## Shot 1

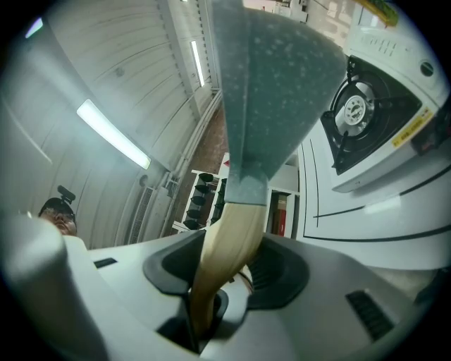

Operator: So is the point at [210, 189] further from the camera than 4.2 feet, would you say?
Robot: yep
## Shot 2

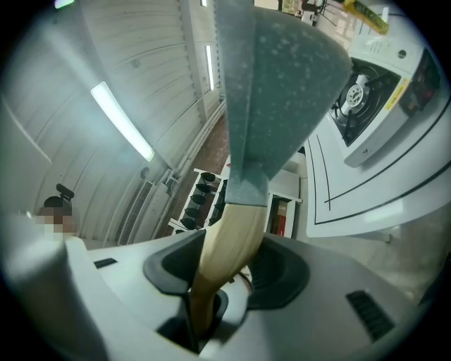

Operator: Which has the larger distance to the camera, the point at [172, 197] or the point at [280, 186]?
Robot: the point at [172, 197]
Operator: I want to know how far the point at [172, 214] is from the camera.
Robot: 7.3 feet
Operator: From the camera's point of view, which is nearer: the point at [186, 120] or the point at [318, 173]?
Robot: the point at [318, 173]
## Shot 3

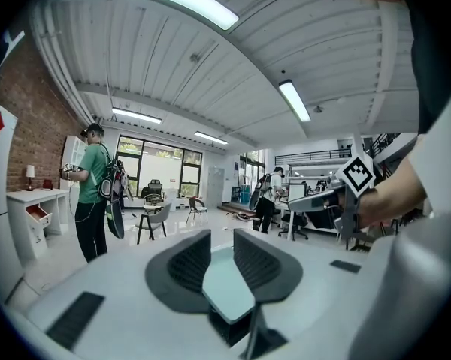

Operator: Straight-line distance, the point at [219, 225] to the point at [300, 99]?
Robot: 10.2 feet
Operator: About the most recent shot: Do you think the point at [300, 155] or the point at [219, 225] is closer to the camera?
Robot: the point at [219, 225]
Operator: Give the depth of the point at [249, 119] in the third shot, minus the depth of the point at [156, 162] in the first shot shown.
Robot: 2.4 feet
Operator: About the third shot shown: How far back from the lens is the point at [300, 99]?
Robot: 4.5 feet
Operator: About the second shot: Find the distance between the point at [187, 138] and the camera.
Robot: 8.7 feet
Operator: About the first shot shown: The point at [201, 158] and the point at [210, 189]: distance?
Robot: 3.4 feet
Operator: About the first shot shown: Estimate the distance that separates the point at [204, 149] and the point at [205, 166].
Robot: 1.8 feet
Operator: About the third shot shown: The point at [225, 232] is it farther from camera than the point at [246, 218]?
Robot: nope
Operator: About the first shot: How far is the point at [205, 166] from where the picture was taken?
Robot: 8.9 feet
